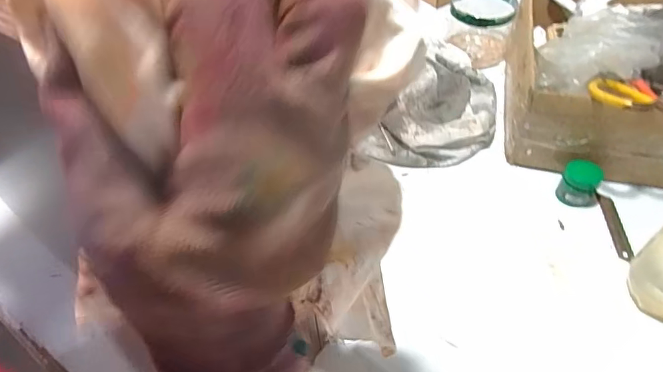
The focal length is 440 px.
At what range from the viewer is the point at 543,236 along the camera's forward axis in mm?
520

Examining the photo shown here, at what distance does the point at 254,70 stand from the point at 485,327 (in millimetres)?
428

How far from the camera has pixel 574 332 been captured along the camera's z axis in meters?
0.443

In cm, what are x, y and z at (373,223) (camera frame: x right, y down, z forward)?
(2.4, 2.2, 25.3)

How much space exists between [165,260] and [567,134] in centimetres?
53.1

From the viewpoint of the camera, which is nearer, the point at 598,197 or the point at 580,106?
the point at 580,106

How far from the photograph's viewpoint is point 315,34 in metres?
0.111

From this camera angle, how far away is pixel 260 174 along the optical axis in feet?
0.353

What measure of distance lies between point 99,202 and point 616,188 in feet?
2.038

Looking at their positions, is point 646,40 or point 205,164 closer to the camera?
point 205,164

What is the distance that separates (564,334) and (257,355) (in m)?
0.399

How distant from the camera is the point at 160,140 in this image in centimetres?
10.9

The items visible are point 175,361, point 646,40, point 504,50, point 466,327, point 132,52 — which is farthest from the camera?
point 504,50

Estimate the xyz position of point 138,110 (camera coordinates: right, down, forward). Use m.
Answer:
(-0.044, -0.017, 0.101)

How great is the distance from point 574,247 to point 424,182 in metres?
0.189

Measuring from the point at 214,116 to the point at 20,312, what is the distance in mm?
527

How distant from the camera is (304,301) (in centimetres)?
20.7

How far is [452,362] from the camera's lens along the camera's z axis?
1.392 feet

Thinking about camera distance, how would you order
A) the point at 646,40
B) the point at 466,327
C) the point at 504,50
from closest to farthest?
the point at 466,327
the point at 646,40
the point at 504,50

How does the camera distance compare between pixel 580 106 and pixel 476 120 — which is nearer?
pixel 580 106

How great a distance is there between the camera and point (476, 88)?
0.658 meters

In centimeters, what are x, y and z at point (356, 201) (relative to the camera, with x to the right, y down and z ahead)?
(1.3, 0.8, 23.4)

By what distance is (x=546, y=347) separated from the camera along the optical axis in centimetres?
43.1
